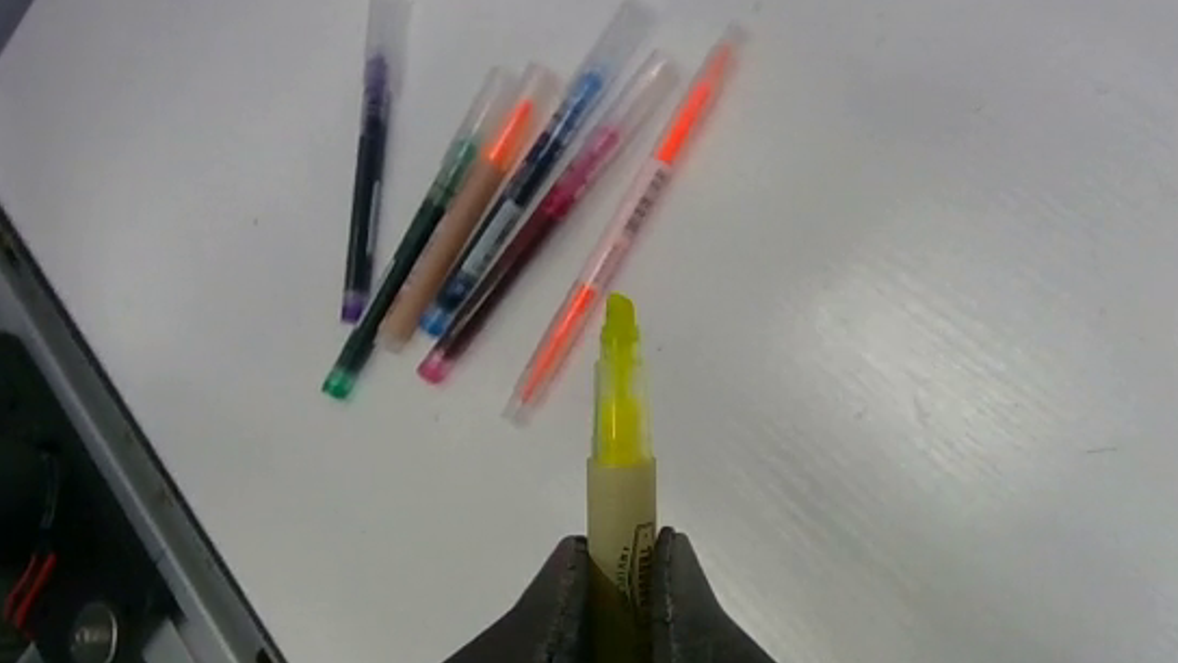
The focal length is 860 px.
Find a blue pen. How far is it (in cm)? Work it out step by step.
Pixel: (598, 70)
Opposite edges: (424, 331), (643, 5)
Size in the image = sqrt((643 - 424)^2 + (331 - 5)^2) = 393 px
True size: about 14.0 cm
Distance from the camera = focal length * true size / size in the image = 860 * 14.0 / 393 = 30.6 cm
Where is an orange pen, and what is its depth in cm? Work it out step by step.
Pixel: (583, 297)
Opposite edges: (515, 416), (740, 28)
Size in the image = sqrt((740 - 515)^2 + (416 - 28)^2) = 449 px
True size: about 15.1 cm
Distance from the camera = focal length * true size / size in the image = 860 * 15.1 / 449 = 28.9 cm
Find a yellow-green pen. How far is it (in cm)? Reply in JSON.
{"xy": [622, 525], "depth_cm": 12.8}
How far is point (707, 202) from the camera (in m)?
0.281
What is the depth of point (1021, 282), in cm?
23.8
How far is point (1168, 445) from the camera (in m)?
0.217
